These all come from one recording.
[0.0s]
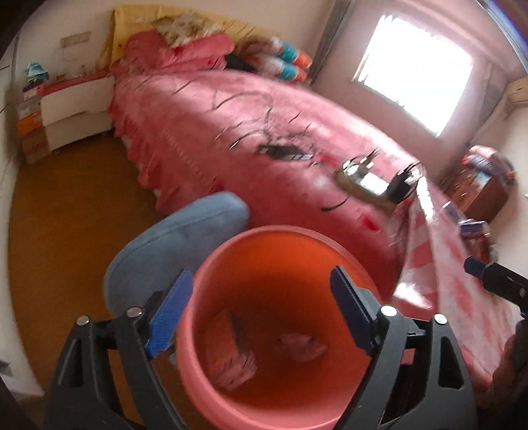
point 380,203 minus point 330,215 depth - 0.086 metres
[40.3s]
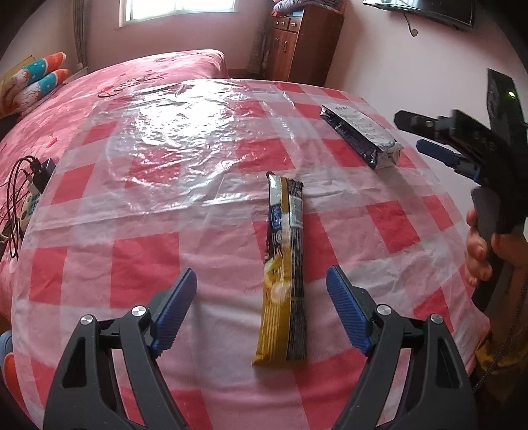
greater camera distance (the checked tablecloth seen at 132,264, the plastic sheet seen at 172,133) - the plastic sheet
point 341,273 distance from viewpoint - 0.102 metres
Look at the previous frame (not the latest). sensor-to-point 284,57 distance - 1.489 metres
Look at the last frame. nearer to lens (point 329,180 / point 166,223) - point 166,223
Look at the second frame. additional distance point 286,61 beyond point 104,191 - 1.110 metres
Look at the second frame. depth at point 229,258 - 0.136 metres
